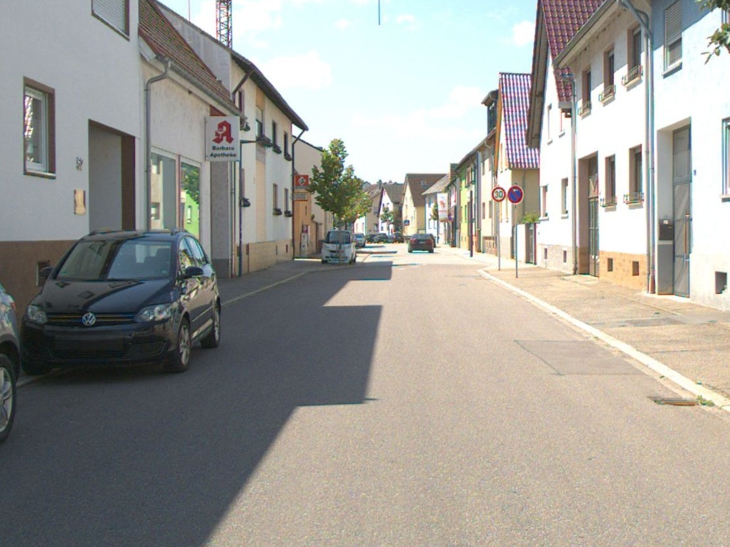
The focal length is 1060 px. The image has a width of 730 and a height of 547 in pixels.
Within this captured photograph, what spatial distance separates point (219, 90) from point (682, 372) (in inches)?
948

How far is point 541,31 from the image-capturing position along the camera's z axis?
132 ft

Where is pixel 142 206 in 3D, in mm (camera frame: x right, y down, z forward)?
(-4828, -1403, 23823)

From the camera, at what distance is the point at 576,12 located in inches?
1490

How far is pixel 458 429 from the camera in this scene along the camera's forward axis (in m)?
8.41

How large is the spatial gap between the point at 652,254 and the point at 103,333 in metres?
15.4

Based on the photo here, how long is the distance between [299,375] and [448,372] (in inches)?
64.6

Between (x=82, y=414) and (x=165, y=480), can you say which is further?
(x=82, y=414)

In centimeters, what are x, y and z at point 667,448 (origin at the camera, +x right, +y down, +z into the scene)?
(218, 120, 754)

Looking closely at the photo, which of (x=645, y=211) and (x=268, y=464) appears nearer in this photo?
(x=268, y=464)

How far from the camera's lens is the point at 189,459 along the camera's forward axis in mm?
7589

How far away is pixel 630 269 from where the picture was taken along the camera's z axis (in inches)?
1044

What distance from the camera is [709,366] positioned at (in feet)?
38.8

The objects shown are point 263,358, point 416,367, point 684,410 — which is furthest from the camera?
point 263,358

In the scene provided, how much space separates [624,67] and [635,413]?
19265 mm

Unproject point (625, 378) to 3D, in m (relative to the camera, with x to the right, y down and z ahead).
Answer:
(2.80, 1.09, 11.31)

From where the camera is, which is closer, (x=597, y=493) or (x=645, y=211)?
(x=597, y=493)

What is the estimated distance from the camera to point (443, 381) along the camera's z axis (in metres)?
11.0

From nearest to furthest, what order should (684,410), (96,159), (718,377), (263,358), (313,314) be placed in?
(684,410) < (718,377) < (263,358) < (313,314) < (96,159)

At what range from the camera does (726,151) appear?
18.8 meters

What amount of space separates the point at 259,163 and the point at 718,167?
87.9 ft

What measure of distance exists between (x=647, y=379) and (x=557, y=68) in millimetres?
25970

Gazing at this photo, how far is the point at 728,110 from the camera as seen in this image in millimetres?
18492
